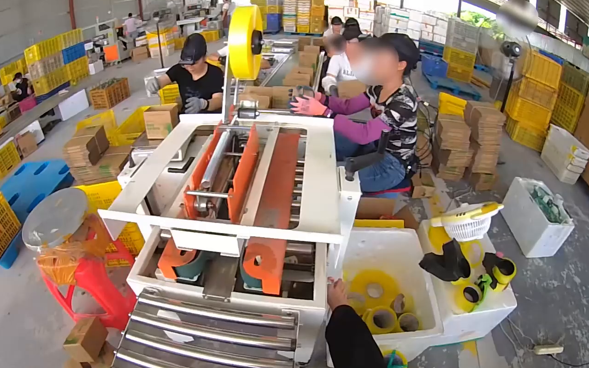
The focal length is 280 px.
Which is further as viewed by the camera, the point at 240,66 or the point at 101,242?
the point at 101,242

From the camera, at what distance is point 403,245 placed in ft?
3.661

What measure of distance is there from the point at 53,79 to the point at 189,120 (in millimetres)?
5340

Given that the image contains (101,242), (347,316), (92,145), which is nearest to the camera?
(347,316)

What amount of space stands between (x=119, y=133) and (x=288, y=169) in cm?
163.7

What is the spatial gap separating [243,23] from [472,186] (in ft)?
7.473

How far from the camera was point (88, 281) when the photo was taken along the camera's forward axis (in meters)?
0.805

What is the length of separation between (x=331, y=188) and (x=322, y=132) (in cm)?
26.1

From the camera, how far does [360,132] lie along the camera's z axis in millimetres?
1264

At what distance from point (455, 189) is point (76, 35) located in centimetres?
732.7

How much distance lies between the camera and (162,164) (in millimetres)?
728

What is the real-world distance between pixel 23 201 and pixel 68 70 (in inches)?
151.33

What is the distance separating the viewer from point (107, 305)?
0.882 m

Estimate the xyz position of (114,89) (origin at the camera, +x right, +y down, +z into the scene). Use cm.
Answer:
(-274.8, -152.9, 355.8)

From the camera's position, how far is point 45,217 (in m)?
0.750

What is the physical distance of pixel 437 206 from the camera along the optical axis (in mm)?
1833

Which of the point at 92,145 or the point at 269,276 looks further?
the point at 92,145

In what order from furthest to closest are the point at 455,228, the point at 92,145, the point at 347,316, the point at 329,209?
the point at 92,145 → the point at 455,228 → the point at 347,316 → the point at 329,209

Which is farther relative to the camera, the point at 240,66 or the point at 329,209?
the point at 240,66

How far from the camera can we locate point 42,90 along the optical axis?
355.6 cm

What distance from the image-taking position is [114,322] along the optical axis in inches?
35.33

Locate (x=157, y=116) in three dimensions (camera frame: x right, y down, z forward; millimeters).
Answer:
(-775, -399, 1449)

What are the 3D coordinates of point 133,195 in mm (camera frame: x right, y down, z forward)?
(-396, 22, 613)
